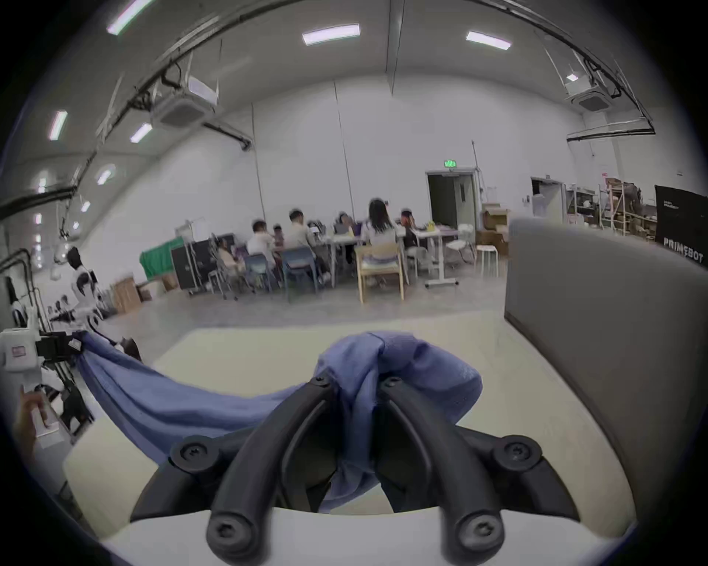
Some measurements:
the spot at pixel (232, 148) depth (from camera):
5.00 m
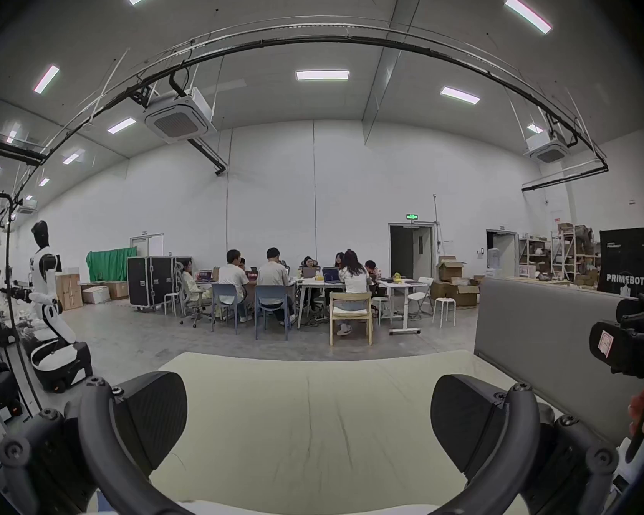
the spot at pixel (229, 398) depth (from camera):
0.81 m
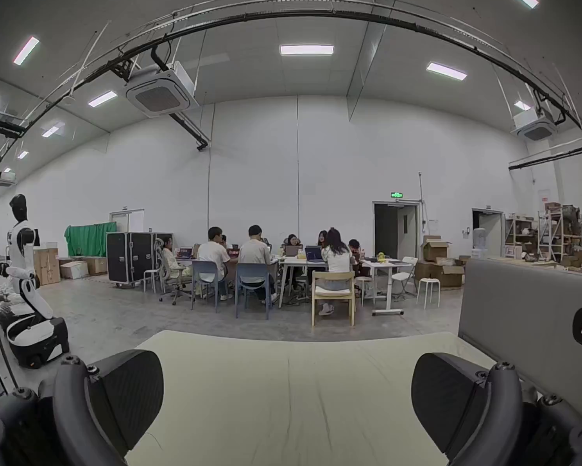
the spot at pixel (430, 90) depth (from camera):
5.05 m
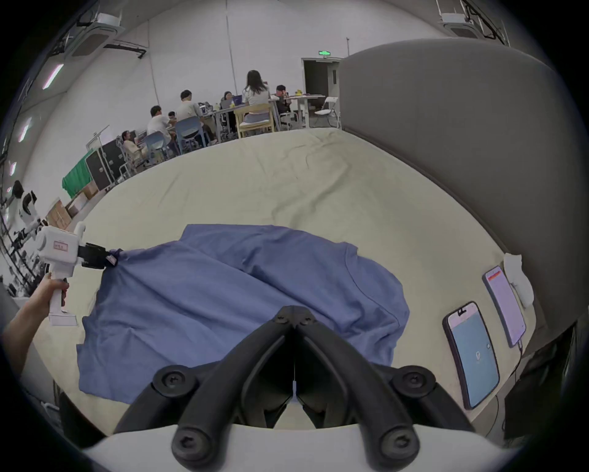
the spot at pixel (158, 250) depth (from camera):
0.28 m
